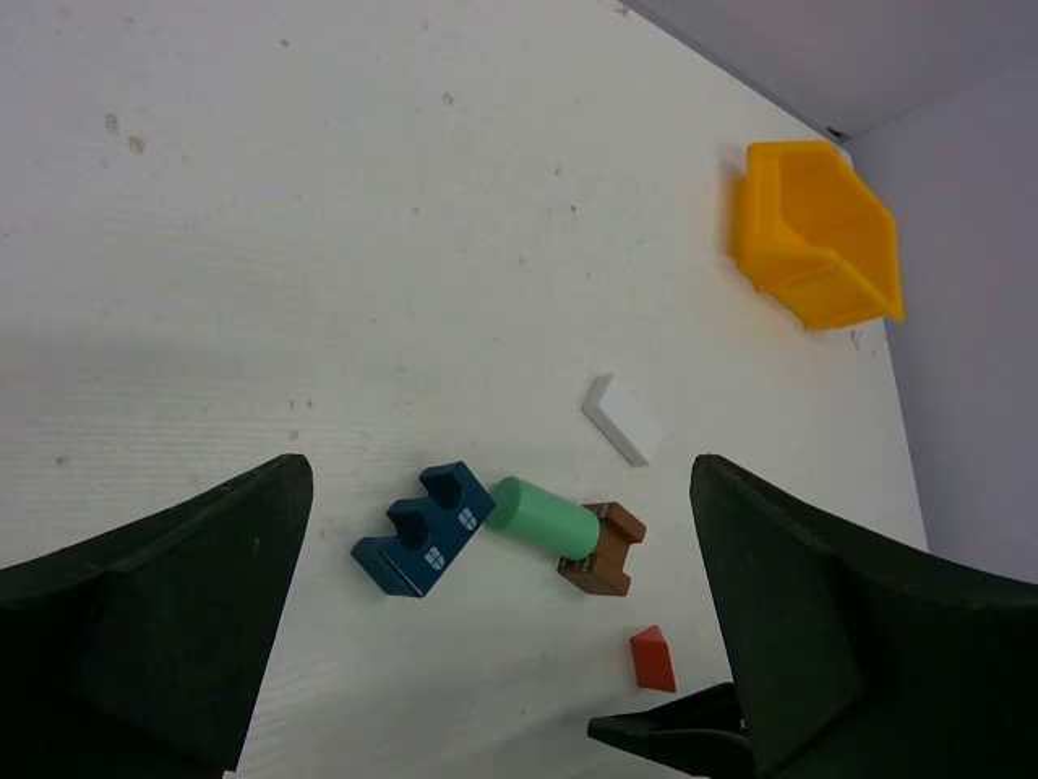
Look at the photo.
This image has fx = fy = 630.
Which direction, left or right in the image, do you nudge the brown block @ (600, 575) to move it farther from the blue block @ (409, 560)?
=> right
Sweeping the gripper from the image's left edge toward its right edge, which object does it meet first, the white block @ (613, 409) or the blue block @ (409, 560)?
=> the blue block
Is the sign of range_to(the blue block @ (409, 560)) minus range_to(the white block @ (613, 409)) negative or positive?
=> negative
